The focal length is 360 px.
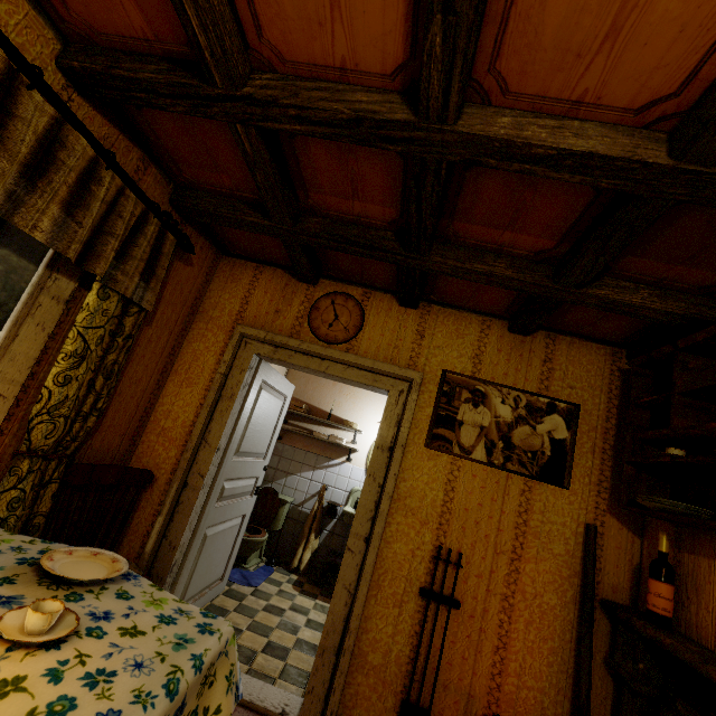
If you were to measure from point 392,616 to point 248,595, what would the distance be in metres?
2.01

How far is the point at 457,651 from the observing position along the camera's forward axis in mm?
2191

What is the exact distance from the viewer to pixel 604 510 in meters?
2.35

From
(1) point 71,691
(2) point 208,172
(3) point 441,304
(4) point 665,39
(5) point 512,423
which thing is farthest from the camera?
(3) point 441,304

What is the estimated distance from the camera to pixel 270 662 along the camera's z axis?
266 centimetres

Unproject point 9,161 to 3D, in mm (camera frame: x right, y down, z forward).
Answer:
(-1260, -710, 1294)

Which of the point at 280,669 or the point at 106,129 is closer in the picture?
the point at 106,129

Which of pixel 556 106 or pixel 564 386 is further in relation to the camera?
pixel 564 386

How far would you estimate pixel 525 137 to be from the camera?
126cm

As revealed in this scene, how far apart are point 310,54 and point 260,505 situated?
470 cm

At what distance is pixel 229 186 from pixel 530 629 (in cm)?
330

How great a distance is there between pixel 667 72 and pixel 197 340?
9.75ft

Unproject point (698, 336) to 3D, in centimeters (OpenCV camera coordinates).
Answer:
(177, -11, 187)

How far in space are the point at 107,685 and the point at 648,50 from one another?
7.48ft

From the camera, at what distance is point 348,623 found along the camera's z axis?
7.39 ft

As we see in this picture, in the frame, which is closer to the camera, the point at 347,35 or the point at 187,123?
the point at 347,35

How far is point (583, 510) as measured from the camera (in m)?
2.36

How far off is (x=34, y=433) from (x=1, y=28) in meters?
1.68

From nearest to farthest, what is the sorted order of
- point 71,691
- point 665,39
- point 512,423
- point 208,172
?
point 71,691 < point 665,39 < point 208,172 < point 512,423

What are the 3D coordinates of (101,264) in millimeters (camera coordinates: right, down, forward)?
(-1250, -455, 1743)

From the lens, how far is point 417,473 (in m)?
2.50

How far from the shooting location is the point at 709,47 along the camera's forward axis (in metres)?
0.99

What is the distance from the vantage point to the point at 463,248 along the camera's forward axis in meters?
2.11
